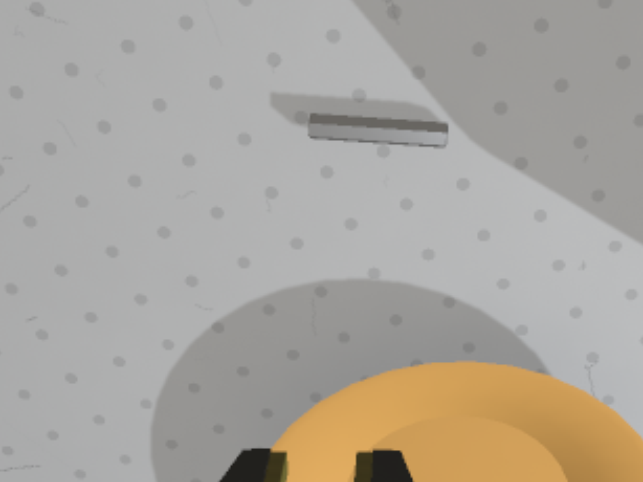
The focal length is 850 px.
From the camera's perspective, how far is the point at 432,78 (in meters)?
0.236

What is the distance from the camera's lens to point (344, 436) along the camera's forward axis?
0.920ft

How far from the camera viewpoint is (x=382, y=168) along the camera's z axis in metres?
0.250

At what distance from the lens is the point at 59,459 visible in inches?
12.26

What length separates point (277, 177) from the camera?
255mm

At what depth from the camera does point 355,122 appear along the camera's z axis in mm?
239

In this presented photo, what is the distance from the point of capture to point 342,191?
254 mm

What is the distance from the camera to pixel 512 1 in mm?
224

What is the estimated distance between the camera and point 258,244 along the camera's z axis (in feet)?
0.870
